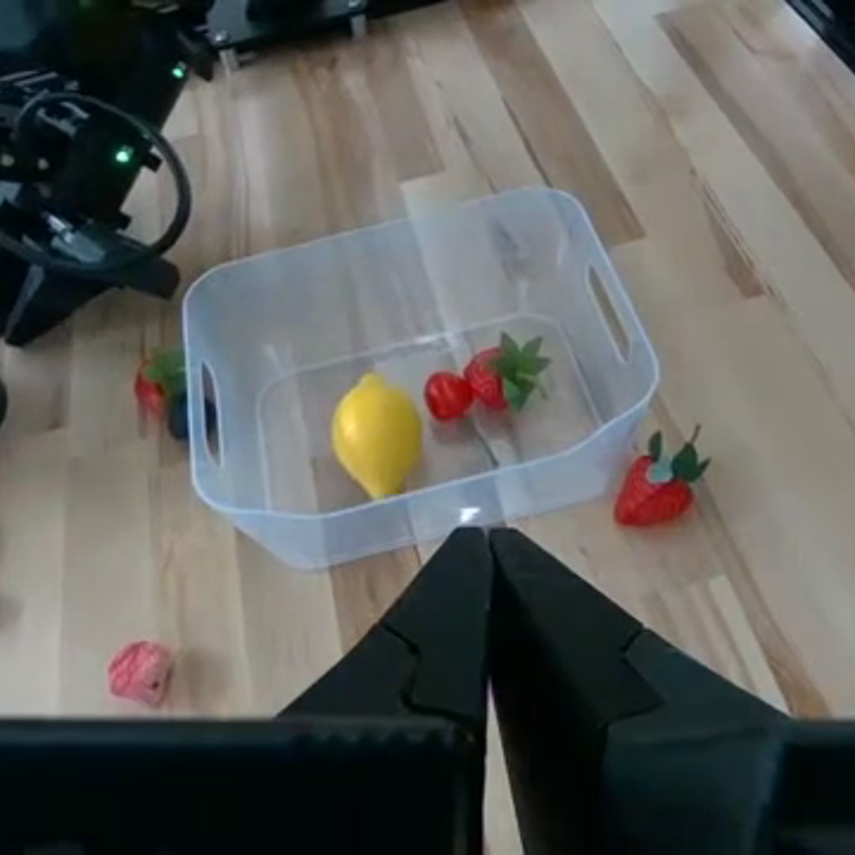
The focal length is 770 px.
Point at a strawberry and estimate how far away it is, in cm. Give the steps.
Position in the image: (651, 502)
Endpoints: (633, 465), (692, 489)
Apparent size = √((692 - 633)² + (489 - 465)²) = 64 px
Physical size ≈ 2.8 cm
Depth = focal length × physical size / apparent size = 770 × 2.8 / 64 = 33.7 cm
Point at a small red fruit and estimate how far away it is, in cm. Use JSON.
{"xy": [447, 390], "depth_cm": 38.9}
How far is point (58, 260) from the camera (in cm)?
40.5
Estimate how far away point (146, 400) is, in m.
0.419
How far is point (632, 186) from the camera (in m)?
0.473
